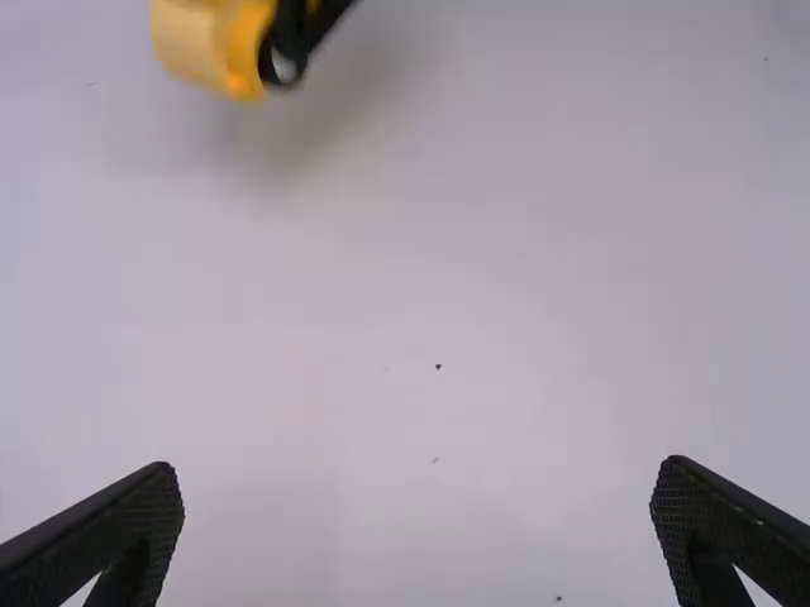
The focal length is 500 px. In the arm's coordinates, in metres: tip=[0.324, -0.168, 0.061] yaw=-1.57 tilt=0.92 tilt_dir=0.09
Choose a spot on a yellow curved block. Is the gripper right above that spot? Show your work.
Yellow curved block: at (206, 41)
Spot straight below the gripper: (449, 518)
Offset right in the picture ≈ -0.079 m
Offset up in the picture ≈ 0.159 m
Picture right, in the arm's axes = (cos(yaw), sin(yaw)) = (cos(-1.57), sin(-1.57)) = (0.001, -1.000)
Picture up, in the arm's axes = (-sin(yaw), cos(yaw)) = (1.000, 0.001)
Move = offset right × picture right + offset up × picture up = -0.079 × (0.001, -1.000) + 0.159 × (1.000, 0.001) = (0.159, 0.079) m
Target = tip + move = (0.324, -0.168) + (0.159, 0.079) = (0.483, -0.089) m
Length of the move = √(0.159² + 0.079²) = 0.178 m
Lined up (within 0.02 m)? 0.178 ≥ 0.02, so no
